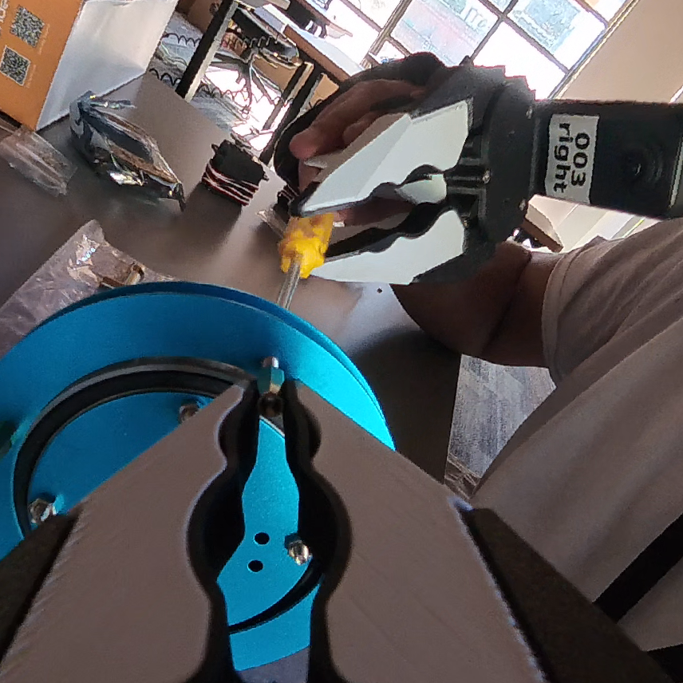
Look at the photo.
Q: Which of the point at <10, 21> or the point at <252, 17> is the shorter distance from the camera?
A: The point at <10, 21>.
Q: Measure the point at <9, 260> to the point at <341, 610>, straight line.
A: About 297 mm.
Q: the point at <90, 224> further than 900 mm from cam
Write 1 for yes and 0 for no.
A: 0
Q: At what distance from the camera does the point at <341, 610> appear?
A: About 74 mm.
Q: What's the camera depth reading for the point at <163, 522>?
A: About 87 mm.
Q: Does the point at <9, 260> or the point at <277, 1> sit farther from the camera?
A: The point at <277, 1>.
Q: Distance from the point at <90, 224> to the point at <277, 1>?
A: About 2697 mm.
